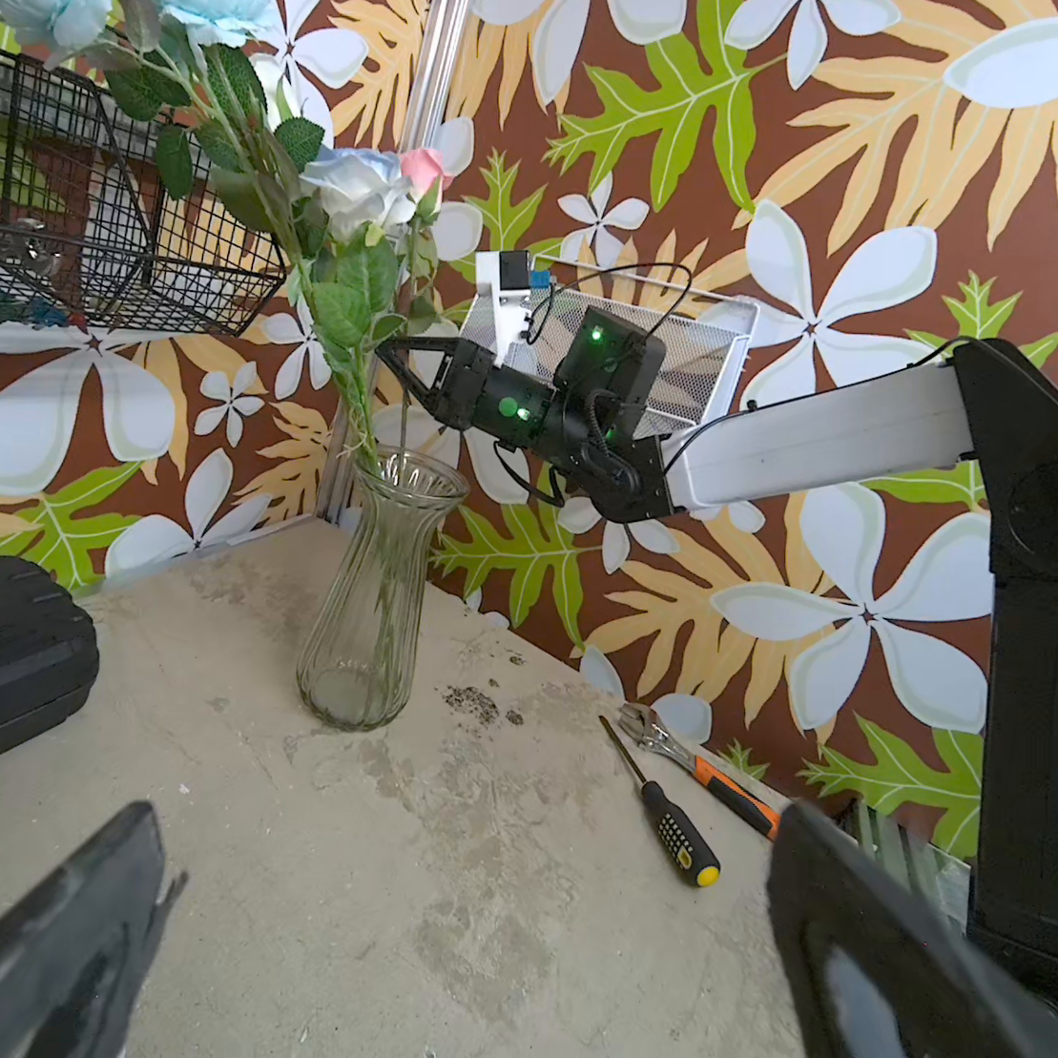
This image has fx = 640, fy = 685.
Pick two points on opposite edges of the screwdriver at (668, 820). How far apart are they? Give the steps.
Real size ≈ 18.2 cm
Edges: (600, 718), (711, 884)
Size in pixels = √((711 - 600)² + (884 - 718)²) = 200 px
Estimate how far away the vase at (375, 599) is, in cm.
50.9
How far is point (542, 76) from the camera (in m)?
0.733
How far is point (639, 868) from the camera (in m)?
0.514
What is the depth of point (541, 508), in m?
0.812
